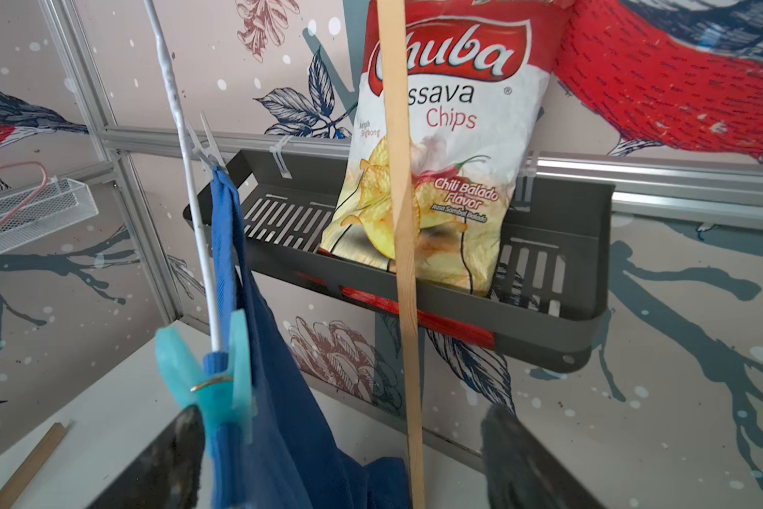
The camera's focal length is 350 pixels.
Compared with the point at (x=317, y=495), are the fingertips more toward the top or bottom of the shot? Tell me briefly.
The fingertips are nearer the top of the shot than the point at (x=317, y=495).

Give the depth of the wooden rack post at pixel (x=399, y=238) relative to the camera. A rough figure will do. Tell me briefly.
Approximately 209mm.

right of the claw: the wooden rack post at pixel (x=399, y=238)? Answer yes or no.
Yes.

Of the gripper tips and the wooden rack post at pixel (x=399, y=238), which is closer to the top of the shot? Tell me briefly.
The wooden rack post at pixel (x=399, y=238) is closer to the top edge than the gripper tips.

